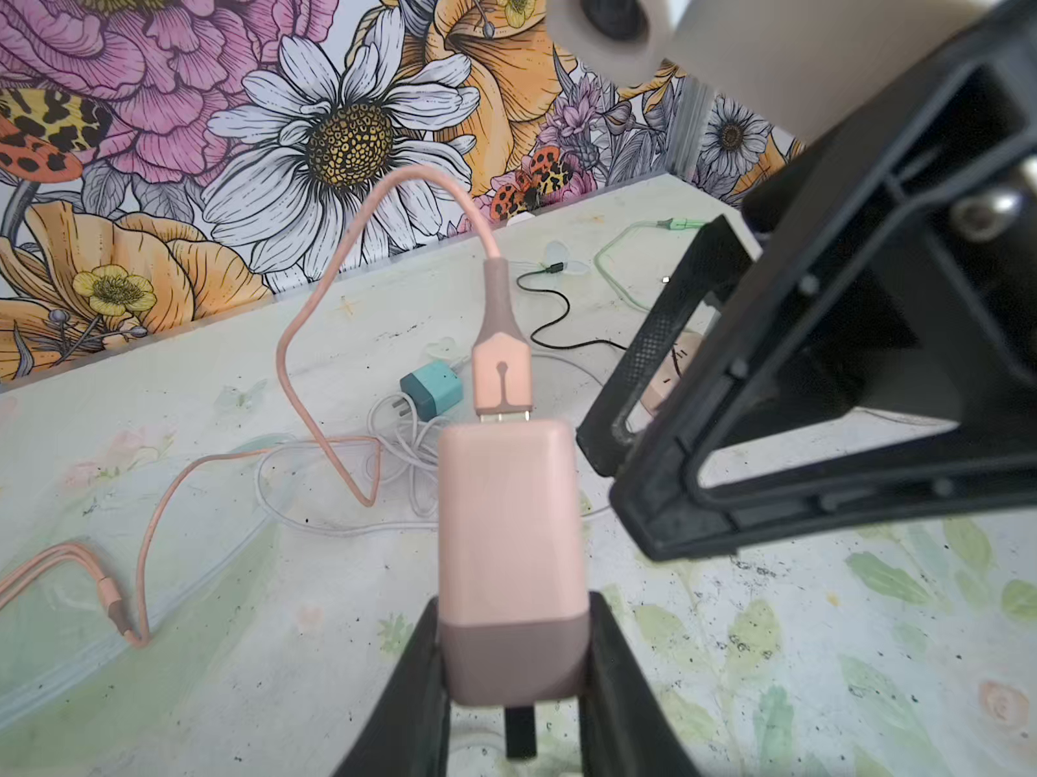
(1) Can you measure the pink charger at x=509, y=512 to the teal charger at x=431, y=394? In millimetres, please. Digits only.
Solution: 323
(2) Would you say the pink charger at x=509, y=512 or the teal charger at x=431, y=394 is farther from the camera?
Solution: teal charger
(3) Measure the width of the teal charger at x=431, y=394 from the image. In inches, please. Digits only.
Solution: 2.0
